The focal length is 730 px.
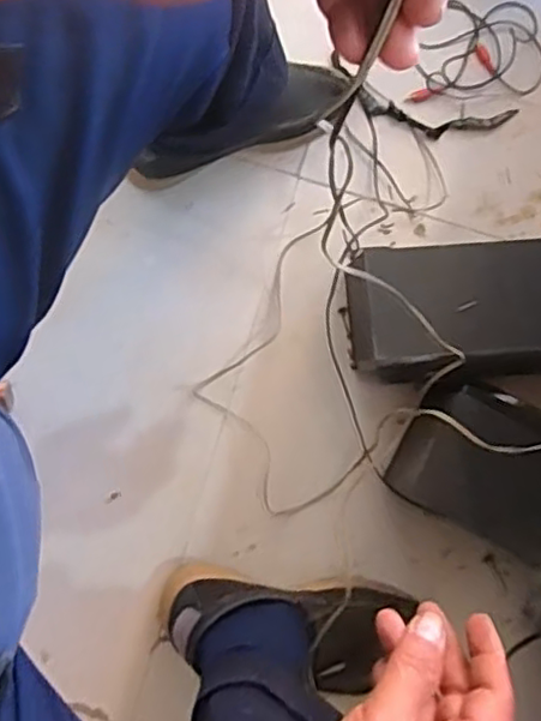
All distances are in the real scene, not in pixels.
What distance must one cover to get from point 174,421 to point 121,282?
0.532 feet

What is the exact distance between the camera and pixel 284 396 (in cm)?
80.7

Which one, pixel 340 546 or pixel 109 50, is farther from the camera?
pixel 340 546

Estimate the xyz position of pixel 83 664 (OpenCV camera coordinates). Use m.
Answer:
(-0.184, 0.286, 0.762)

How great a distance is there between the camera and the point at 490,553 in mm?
821

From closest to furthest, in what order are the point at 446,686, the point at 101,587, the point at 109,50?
the point at 109,50, the point at 446,686, the point at 101,587

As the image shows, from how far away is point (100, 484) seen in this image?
803 mm

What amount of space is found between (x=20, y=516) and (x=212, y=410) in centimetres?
44.4

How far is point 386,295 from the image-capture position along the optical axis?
68.7cm

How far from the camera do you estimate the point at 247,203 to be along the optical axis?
0.81 m

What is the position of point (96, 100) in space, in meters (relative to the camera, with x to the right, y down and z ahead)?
(-0.090, -0.134, 0.353)

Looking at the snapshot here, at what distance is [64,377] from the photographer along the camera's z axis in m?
0.80

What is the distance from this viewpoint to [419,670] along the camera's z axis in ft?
1.26

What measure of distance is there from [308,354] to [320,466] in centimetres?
11.7

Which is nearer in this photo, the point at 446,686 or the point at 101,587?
the point at 446,686

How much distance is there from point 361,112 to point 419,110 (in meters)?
0.07

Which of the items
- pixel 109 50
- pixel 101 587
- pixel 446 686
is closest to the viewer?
pixel 109 50

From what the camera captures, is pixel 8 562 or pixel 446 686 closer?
pixel 8 562

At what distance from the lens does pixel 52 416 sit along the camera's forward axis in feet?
2.62

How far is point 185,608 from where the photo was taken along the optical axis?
732mm

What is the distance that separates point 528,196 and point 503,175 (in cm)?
3.7

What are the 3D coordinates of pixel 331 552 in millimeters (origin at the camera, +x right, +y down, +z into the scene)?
(62, 192, 810)

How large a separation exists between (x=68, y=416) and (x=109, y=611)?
7.76 inches
